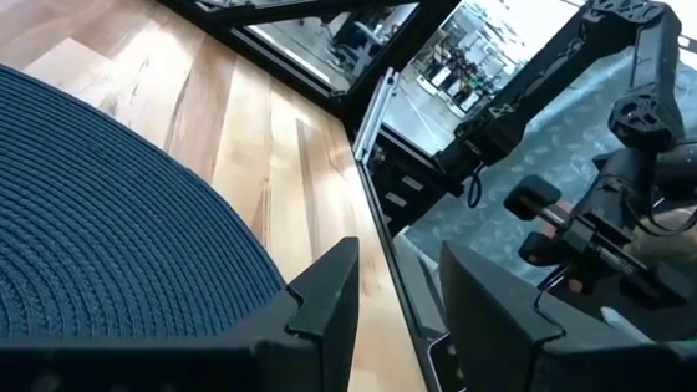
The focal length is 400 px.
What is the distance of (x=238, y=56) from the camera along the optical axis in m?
0.536

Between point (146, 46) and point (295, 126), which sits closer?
point (146, 46)

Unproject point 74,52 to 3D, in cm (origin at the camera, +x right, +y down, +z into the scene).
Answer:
(-20.7, -10.8, 31.2)

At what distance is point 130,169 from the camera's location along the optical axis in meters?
0.260

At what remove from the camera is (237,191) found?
12.59 inches

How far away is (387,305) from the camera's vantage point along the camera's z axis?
0.340m

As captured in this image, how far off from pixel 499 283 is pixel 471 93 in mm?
3641

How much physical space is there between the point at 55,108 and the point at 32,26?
100 millimetres

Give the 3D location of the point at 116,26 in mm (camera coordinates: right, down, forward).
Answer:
(-217, -158, 384)

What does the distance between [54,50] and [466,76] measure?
350.3 cm

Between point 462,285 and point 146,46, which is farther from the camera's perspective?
point 146,46

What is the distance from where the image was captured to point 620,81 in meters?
1.777

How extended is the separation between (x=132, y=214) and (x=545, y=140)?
6.972 feet

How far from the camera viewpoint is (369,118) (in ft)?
1.874

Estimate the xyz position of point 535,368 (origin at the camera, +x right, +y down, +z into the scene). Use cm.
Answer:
(2.8, 2.6, 5.9)

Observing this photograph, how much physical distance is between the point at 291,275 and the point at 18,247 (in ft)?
0.499

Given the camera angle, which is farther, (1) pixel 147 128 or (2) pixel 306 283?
(1) pixel 147 128

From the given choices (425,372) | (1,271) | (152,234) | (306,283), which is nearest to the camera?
(306,283)

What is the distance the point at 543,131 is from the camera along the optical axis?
2013mm

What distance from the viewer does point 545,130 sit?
6.584 ft

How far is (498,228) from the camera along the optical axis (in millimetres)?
2254

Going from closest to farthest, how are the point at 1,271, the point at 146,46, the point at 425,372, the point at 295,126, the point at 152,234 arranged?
the point at 1,271 → the point at 152,234 → the point at 425,372 → the point at 146,46 → the point at 295,126

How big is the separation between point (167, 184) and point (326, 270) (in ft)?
0.730
